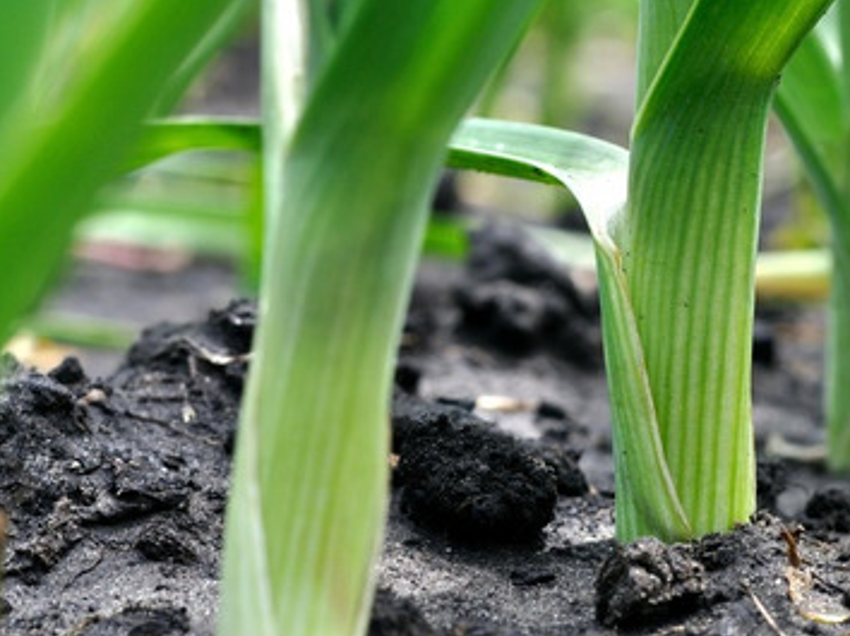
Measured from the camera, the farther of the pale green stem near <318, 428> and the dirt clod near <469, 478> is the dirt clod.
